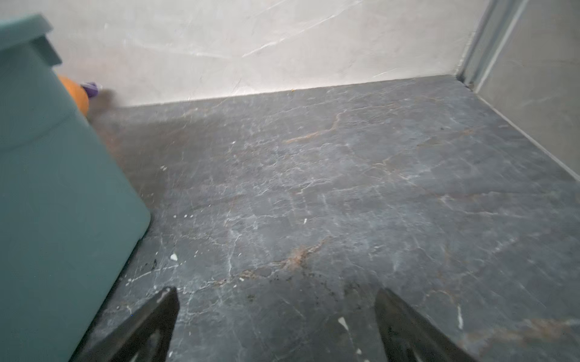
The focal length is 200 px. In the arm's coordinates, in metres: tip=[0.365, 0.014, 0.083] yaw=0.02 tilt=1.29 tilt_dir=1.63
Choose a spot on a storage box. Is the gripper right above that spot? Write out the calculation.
Storage box: pixel (62, 188)
Where the gripper would land: (294, 336)
Error right in the image ≈ -0.156 m
Error up in the image ≈ 0.068 m
Image right, in the arm's axes = (cos(yaw), sin(yaw)) = (cos(0.02), sin(0.02)) = (1.000, 0.020)
Image up, in the arm's axes = (-sin(yaw), cos(yaw)) = (-0.020, 1.000)
Move = error right · image right + error up · image up = -0.156 · (1.000, 0.020) + 0.068 · (-0.020, 1.000) = (-0.157, 0.065) m
Goal = tip + move = (0.365, 0.014) + (-0.157, 0.065) = (0.208, 0.079) m
Distance to move = √((-0.157)² + 0.065²) = 0.170 m
Lined up (within 0.02 m)? 0.170 ≥ 0.02, so no
